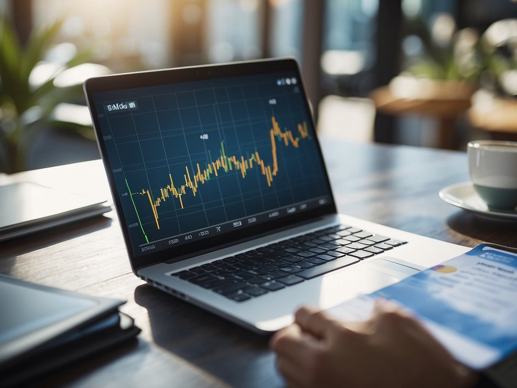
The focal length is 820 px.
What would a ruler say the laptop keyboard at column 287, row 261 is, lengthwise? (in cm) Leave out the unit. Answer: 25.0
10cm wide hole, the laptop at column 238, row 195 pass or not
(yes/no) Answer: No
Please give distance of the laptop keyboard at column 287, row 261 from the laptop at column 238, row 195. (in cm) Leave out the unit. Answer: 13.6
